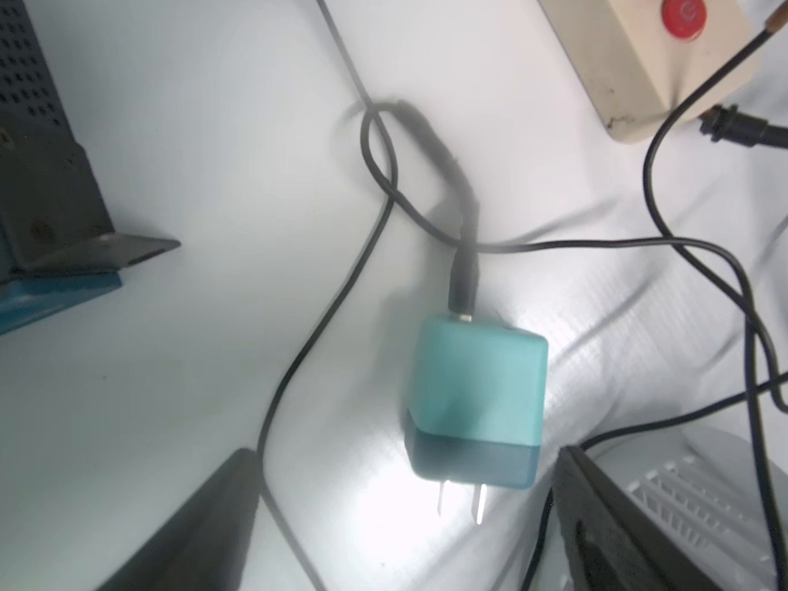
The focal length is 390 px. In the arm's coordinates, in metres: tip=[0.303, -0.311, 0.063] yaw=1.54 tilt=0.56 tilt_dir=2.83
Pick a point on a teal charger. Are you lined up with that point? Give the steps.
Teal charger: at (477, 392)
Going straight down, the gripper lands at: (383, 398)
Error right in the picture ~ 0.028 m
Error up in the picture ~ 0.008 m
Picture right, in the arm's axes = (cos(yaw), sin(yaw)) = (cos(1.54), sin(1.54)) = (0.031, 1.000)
Picture up, in the arm's axes = (-sin(yaw), cos(yaw)) = (-1.000, 0.031)
Move = error right * picture right + error up * picture up = 0.028 * (0.031, 1.000) + 0.008 * (-1.000, 0.031) = (-0.007, 0.028) m
New position = tip + move = (0.303, -0.311) + (-0.007, 0.028) = (0.296, -0.283) m
Distance to move = sqrt((-0.007)**2 + 0.028**2) = 0.029 m
Lined up (within 0.02 m)? 0.029 >= 0.02, so no
